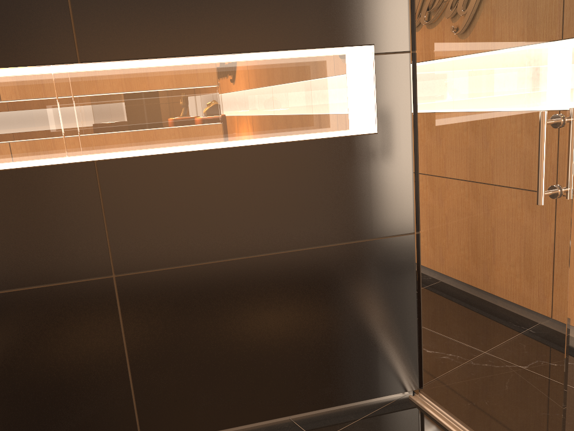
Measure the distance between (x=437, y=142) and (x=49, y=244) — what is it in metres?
1.77

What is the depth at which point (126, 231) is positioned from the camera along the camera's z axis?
89.0 inches

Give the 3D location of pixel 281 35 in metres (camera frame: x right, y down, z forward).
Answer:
(-0.02, -0.79, 2.24)

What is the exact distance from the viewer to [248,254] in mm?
2406

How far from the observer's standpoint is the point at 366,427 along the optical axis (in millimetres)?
2570

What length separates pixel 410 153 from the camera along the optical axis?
8.15 ft

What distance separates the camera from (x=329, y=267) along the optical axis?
2509mm

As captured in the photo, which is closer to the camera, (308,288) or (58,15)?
(58,15)

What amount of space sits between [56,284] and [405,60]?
188cm

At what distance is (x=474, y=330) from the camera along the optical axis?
227 cm

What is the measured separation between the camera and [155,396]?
8.02 ft

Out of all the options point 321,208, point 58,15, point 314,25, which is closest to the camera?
point 58,15

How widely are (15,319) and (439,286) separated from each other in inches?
76.3

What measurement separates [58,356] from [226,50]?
1556mm

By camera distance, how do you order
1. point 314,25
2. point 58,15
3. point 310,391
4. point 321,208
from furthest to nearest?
point 310,391 → point 321,208 → point 314,25 → point 58,15

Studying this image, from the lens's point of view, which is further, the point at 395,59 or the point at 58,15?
the point at 395,59

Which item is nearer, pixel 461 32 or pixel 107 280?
pixel 461 32

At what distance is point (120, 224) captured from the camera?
88.5 inches

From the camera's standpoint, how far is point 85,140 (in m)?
2.15

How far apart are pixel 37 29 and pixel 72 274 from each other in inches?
40.3

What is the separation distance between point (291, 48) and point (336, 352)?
4.92 feet

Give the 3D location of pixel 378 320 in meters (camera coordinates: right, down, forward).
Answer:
(0.47, 0.54, 2.63)

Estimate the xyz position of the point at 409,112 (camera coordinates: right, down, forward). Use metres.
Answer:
(0.58, -0.49, 2.44)
